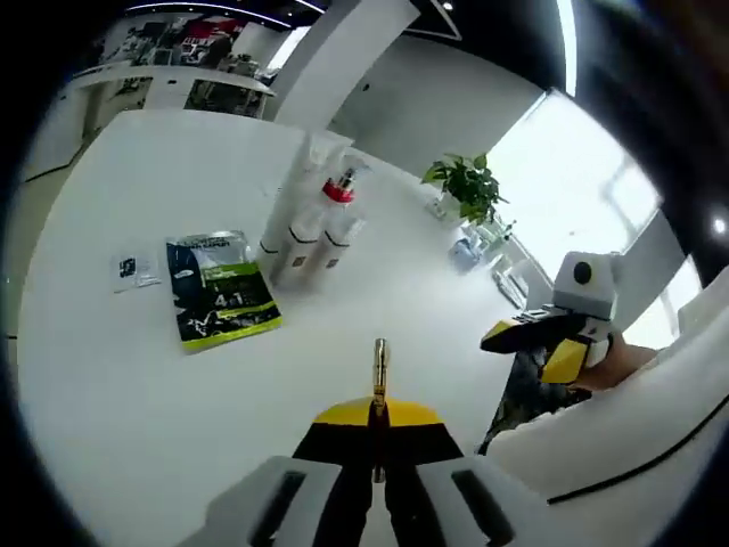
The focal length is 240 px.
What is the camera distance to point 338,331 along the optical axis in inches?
11.78

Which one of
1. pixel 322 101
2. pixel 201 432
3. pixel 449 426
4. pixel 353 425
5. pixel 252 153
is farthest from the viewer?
pixel 322 101

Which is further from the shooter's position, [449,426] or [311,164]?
[449,426]

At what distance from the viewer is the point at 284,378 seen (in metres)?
0.22

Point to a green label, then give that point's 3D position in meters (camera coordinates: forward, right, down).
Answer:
(220, 303), at (0.216, -0.163, 0.016)

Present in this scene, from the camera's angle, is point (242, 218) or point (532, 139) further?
point (532, 139)

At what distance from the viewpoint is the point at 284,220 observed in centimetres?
23.7

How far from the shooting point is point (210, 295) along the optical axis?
0.21 meters

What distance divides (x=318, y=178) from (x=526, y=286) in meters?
1.75

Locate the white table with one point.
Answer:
[137,388]

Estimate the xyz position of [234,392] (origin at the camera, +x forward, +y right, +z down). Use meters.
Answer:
(0.176, -0.128, 0.094)

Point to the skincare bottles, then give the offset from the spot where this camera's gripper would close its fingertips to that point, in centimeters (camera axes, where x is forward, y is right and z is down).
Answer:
(310,221), offset (10.8, -6.3, -11.8)

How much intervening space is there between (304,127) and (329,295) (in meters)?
2.71

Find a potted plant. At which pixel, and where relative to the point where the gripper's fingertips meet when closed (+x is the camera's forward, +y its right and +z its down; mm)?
[465, 186], offset (804, 394, -495)

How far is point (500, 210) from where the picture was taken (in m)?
2.08

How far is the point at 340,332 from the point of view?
300 mm

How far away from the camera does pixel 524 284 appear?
148.0cm

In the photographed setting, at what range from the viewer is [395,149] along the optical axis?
256.2 cm

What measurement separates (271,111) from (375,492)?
2.92 m

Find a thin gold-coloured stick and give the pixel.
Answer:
[381,367]

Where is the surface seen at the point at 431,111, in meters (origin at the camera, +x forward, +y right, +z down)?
(2.198, 0.653, -2.073)

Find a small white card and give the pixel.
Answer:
(137,271)

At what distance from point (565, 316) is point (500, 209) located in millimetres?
2325
